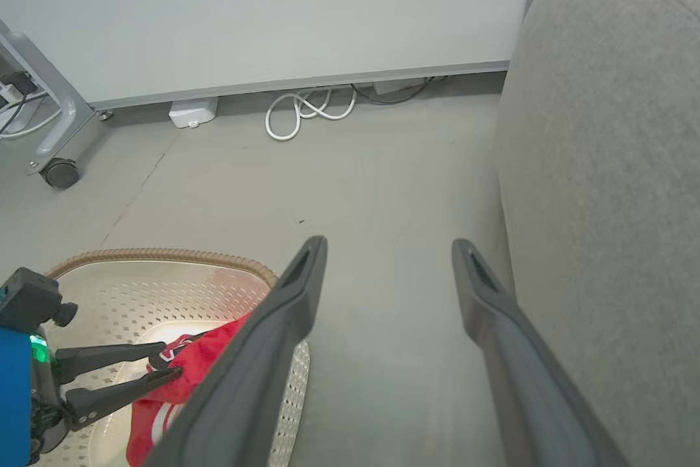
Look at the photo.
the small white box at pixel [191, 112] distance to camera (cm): 68.8
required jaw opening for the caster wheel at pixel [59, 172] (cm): 6.6
